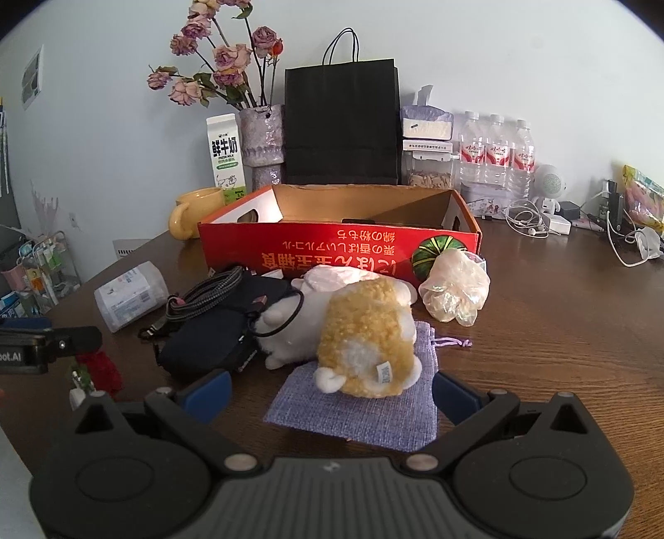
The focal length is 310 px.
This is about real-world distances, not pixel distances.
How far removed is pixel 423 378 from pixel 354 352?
66 millimetres

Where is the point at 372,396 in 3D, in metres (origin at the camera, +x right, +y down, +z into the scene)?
(0.021, 0.053, 0.161)

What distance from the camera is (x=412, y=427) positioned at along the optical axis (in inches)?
5.88

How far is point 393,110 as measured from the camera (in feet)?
1.72

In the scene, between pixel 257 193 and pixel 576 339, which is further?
pixel 257 193

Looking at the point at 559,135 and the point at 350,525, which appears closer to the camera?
the point at 350,525

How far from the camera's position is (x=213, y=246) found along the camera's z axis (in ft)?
1.18

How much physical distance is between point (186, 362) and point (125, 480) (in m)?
0.18

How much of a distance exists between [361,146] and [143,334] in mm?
541

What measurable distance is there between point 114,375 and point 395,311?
20.1 centimetres

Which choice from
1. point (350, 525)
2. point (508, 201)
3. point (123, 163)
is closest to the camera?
point (350, 525)

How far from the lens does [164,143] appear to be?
0.82m

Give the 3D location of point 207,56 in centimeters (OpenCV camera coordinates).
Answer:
(-36.2, -70.3, 62.8)

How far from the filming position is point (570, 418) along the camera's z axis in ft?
0.21

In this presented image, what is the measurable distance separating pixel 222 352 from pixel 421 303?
0.638 feet

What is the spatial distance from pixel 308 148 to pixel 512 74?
527 mm

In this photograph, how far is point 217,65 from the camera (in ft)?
1.54

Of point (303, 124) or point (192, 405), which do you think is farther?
point (303, 124)

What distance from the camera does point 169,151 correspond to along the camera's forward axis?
83.4 centimetres

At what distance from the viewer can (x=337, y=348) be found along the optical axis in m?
0.16

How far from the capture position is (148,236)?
105.2 centimetres

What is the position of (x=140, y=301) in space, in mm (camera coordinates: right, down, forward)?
(-207, 2, 288)

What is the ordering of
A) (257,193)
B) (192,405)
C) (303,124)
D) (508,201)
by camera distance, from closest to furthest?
(192,405) < (257,193) < (508,201) < (303,124)
